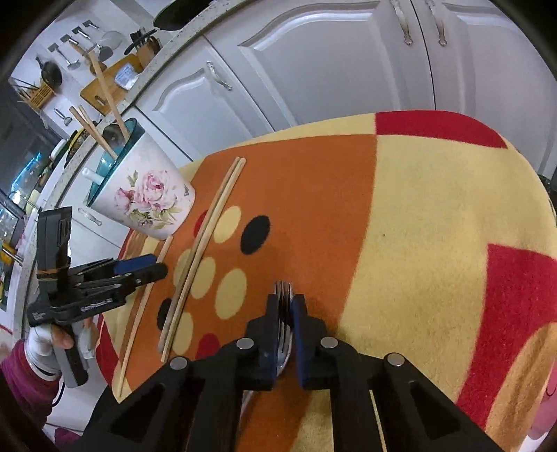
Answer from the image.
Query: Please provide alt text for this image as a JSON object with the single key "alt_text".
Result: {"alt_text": "A kitchen surface covered with an orange, yellow and red cloth, with a floral mug, wooden sticks and a metal utensil near a black gripper."}
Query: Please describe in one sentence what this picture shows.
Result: The picture shows a kitchen scene in which black gripper jaws reach towards a metal utensil on a colourful cloth, with a flower-decorated mug, wooden sticks and white cabinets nearby.
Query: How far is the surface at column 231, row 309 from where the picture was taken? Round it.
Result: 6in
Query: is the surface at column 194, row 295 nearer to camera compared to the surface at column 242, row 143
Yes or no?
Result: Yes
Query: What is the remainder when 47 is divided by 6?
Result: The remainder is 5.
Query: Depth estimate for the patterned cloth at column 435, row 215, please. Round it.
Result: 4in
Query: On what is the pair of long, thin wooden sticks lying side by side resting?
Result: The pair of sticks is resting on the patterned cloth.
